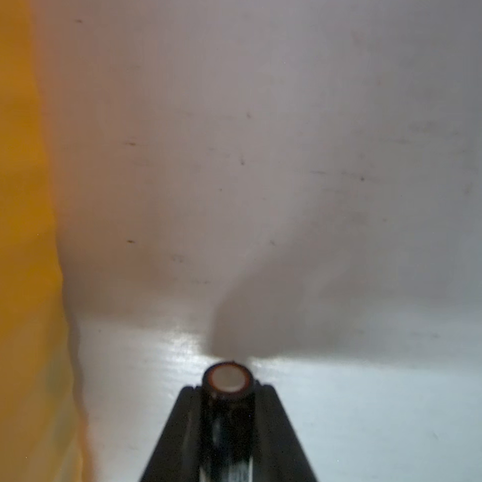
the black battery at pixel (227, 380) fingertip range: 1.7 centimeters.
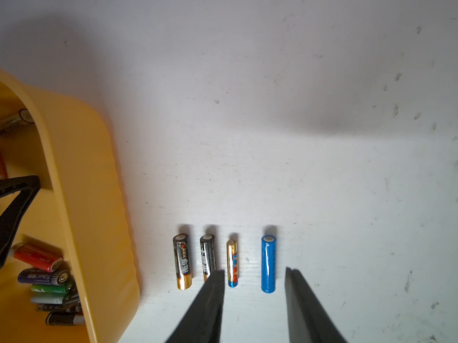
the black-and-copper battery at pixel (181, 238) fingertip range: 11.1 centimeters.
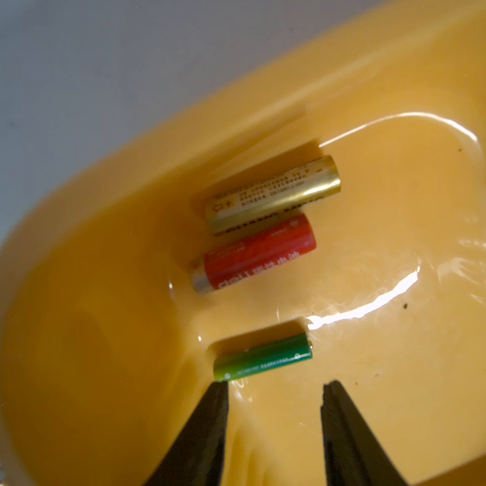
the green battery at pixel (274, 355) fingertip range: 2.6 centimeters.
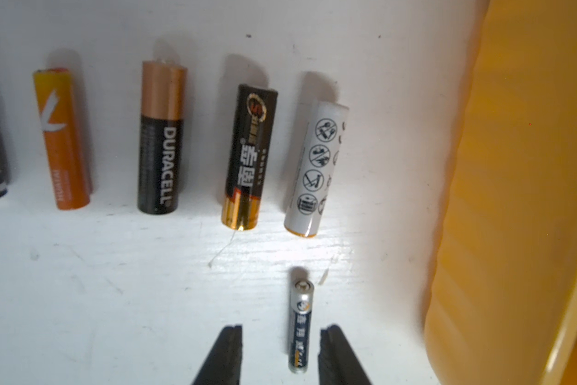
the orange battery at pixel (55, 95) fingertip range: 9.9 centimeters.
